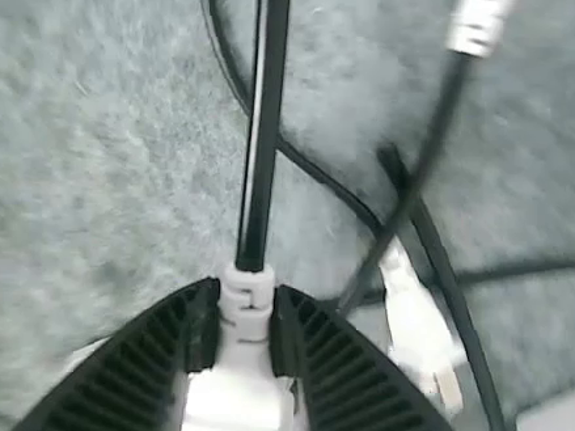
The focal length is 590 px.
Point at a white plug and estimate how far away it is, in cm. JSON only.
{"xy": [425, 349], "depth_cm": 17.1}
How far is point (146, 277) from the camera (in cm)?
18.4
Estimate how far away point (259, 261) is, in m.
0.12
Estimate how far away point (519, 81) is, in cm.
16.3
